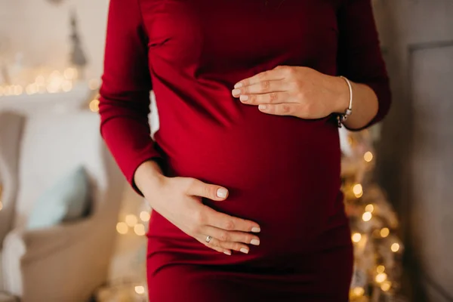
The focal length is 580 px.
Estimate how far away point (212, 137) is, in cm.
145.1
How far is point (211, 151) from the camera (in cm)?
145.2
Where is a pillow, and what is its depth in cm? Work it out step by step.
Pixel: (62, 201)
Edges: (28, 228), (87, 180)
Size in the image = √((87 - 28)² + (228 - 180)²) = 76 px
Real size ≈ 38.0 cm
Distance = focal length · real size / size in the image = 580 · 38.0 / 76 = 290.0 cm
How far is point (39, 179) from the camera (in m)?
3.34
